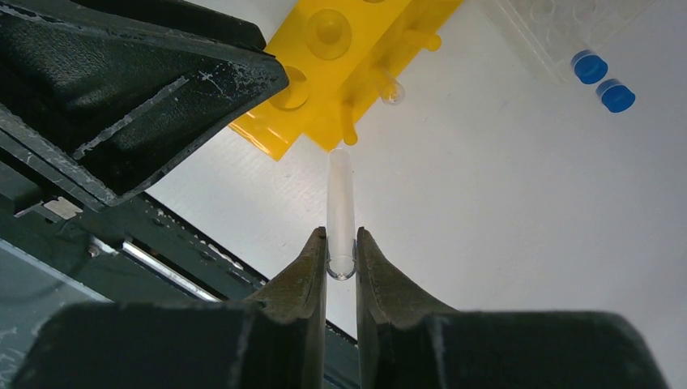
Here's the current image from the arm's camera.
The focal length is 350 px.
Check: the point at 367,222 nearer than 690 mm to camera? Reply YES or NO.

YES

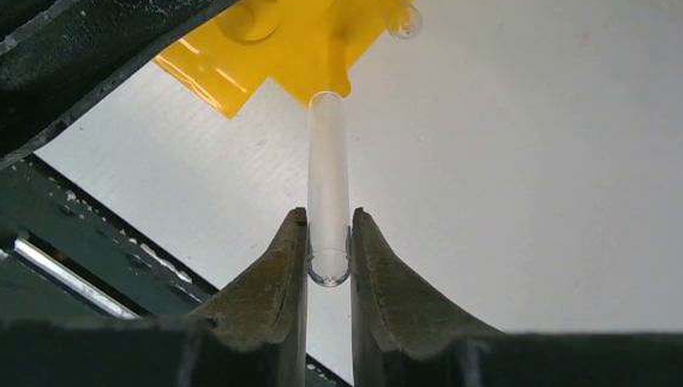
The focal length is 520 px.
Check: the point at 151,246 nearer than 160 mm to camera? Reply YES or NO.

NO

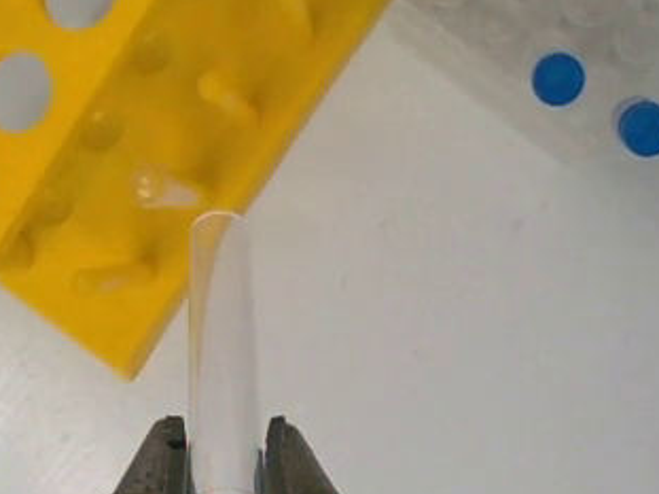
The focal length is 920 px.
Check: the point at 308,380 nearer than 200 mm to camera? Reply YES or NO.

NO

